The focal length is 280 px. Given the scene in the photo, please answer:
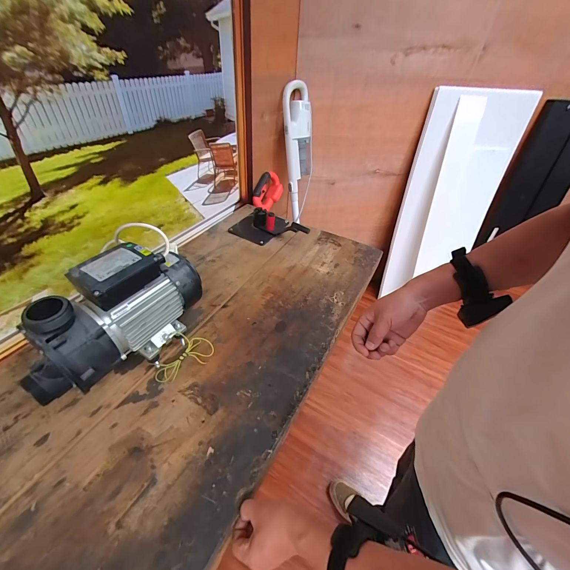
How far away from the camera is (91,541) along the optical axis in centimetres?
39.3

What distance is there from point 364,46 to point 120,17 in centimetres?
81.2

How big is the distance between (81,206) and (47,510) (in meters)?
0.565

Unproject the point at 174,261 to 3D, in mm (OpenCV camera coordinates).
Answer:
(-233, -49, 580)

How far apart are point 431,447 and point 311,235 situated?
2.407ft

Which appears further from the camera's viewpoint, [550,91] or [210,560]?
[550,91]

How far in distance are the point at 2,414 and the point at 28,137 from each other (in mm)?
514

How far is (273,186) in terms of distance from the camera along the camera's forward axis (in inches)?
47.00

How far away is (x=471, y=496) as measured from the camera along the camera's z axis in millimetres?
346

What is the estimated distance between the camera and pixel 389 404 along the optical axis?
4.413ft

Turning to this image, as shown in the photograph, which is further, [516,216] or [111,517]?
[516,216]

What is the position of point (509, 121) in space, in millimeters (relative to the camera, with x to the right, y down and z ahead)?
(1082, -791, 1331)

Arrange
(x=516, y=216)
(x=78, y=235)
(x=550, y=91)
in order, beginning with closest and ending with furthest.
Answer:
1. (x=78, y=235)
2. (x=550, y=91)
3. (x=516, y=216)

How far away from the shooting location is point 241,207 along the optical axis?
1112 mm

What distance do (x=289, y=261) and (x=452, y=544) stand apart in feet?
2.348

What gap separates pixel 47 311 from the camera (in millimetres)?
428

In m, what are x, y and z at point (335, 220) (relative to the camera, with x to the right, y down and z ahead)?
(0.290, -0.368, 1.581)

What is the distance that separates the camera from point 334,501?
1.050 m

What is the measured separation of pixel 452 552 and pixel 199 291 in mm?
595

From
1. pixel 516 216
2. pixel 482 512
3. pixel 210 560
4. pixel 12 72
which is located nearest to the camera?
pixel 482 512

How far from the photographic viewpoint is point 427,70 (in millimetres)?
1113

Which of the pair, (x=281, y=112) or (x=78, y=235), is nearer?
(x=78, y=235)

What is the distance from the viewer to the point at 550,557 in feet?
0.869
